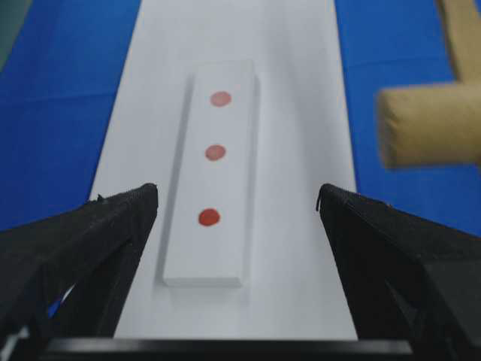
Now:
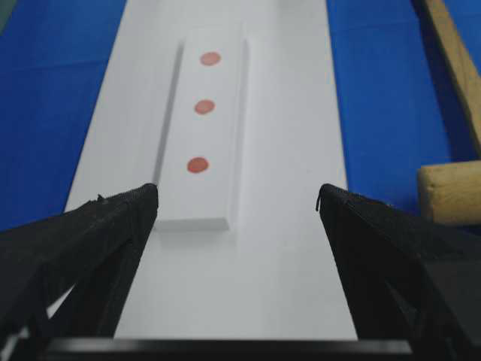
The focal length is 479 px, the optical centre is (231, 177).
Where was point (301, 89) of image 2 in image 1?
[314, 131]
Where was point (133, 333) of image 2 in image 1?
out of view
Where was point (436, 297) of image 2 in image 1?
on the gripper
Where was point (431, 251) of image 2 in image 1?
on the gripper
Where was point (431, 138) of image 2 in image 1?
[448, 189]
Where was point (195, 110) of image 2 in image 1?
[206, 155]
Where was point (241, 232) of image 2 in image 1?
[253, 289]
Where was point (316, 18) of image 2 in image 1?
[328, 52]
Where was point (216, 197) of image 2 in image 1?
[227, 254]
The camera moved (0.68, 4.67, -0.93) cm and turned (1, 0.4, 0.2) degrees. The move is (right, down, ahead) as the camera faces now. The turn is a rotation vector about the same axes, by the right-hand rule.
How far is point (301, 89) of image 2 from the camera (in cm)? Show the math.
Match in image 1: (314, 131)
Lens distortion: small
Corrected for the turn = (314, 131) rotated by (-1, -0.4, -0.2) degrees = (310, 139)
Shift in y = 139 - 89 = 50 px
Pixels from centre = 139 - 177 = -38 px
Depth = (focal length * move down - pixels from centre * move ahead) / shift = (479 * 4.67 - (-38) * (-0.93)) / 50 = (2236.93 - 35.34) / 50 = 2201.59 / 50 = 44.0 cm
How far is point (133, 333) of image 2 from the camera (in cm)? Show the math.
Match in image 1: out of view, so can't triangulate
Estimated depth: about 32.4 cm
